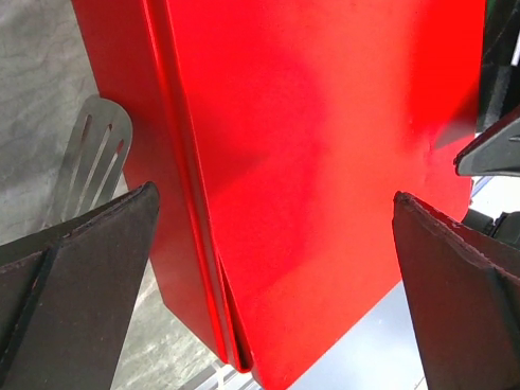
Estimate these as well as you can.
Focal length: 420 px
* **lateral correction for the grey utensil:** Left.
* **the grey utensil range from camera:** 0.168 m.
